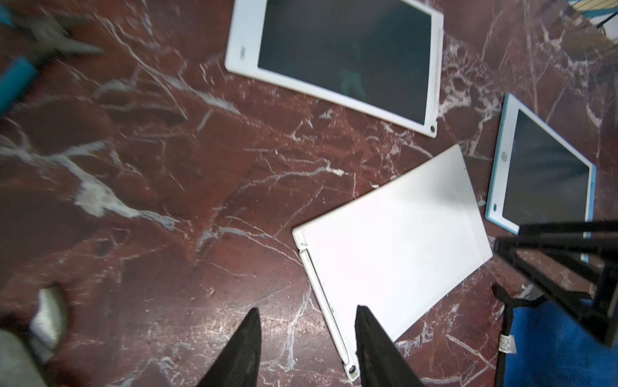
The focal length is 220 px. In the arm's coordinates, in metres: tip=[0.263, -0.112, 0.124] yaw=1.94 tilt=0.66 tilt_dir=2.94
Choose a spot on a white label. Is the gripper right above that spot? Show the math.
White label: pixel (507, 340)
Where the gripper would land: (261, 261)
Gap right in the picture ≈ 0.336 m
Gap up in the picture ≈ -0.128 m
Picture right, in the arm's axes = (cos(yaw), sin(yaw)) = (cos(1.94), sin(1.94)) = (-0.361, 0.933)
Picture up, in the arm's axes = (-sin(yaw), cos(yaw)) = (-0.933, -0.361)
Move = gap right × picture right + gap up × picture up = 0.336 × (-0.361, 0.933) + (-0.128) × (-0.933, -0.361) = (-0.002, 0.360) m
Target = tip + move = (0.263, -0.112) + (-0.002, 0.360) = (0.261, 0.248) m
Distance to move = √((-0.002)² + 0.360²) = 0.360 m
Lined up (within 0.02 m)? 0.360 ≥ 0.02, so no
